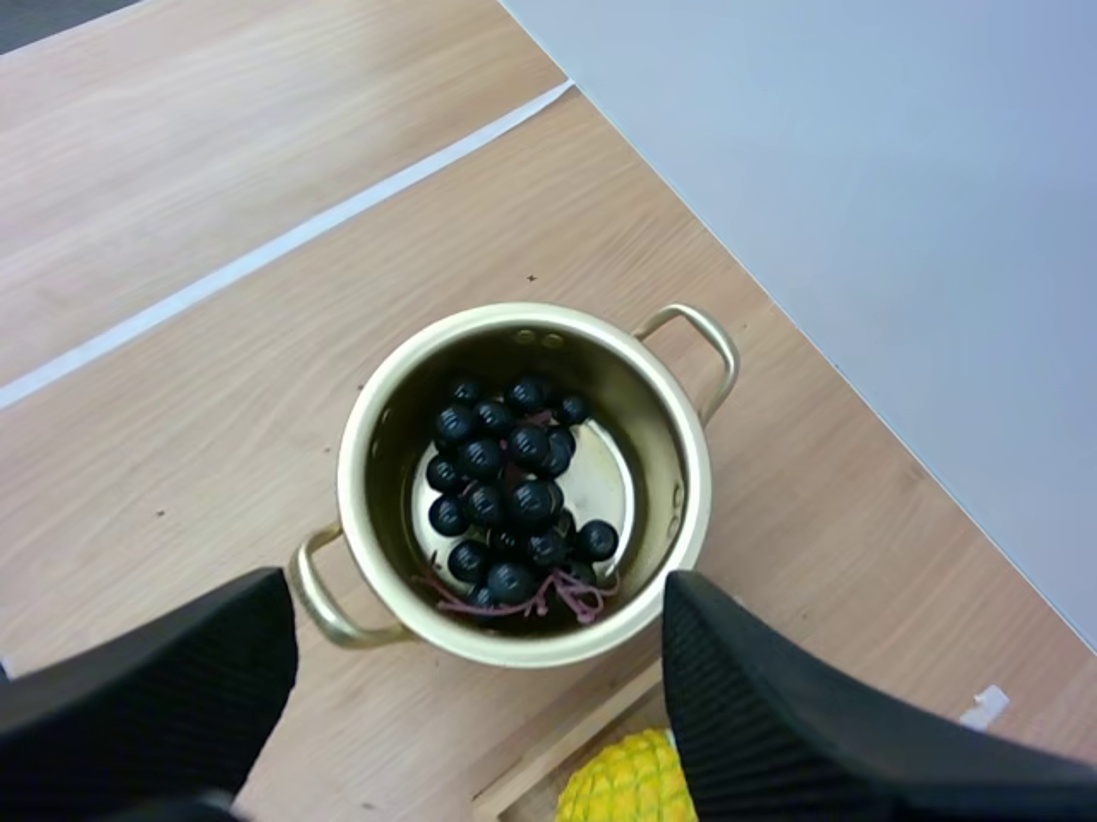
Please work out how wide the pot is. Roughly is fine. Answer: 163 millimeters.
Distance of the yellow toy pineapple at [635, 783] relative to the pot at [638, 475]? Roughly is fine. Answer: 148 millimeters.
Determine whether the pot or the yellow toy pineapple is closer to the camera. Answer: The yellow toy pineapple.
